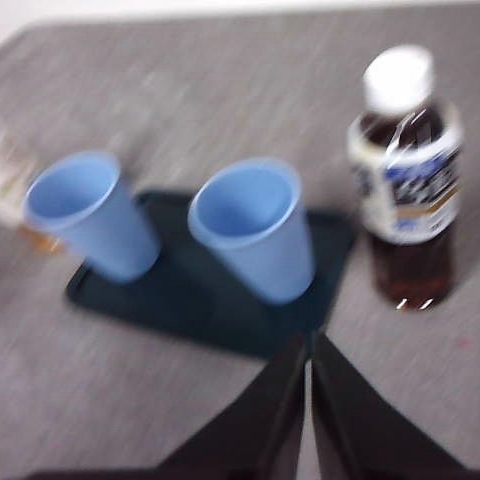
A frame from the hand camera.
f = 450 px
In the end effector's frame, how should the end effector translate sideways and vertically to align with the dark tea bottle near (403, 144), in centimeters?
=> 5.1 centimeters to the right, then 3.2 centimeters up
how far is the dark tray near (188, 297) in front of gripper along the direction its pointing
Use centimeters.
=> 27.0 centimeters
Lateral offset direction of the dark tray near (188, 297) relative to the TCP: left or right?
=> Left
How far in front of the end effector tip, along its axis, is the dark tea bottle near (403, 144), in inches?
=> 5.4 inches
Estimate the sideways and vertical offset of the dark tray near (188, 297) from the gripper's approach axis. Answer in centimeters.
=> 11.0 centimeters to the left, then 13.2 centimeters down
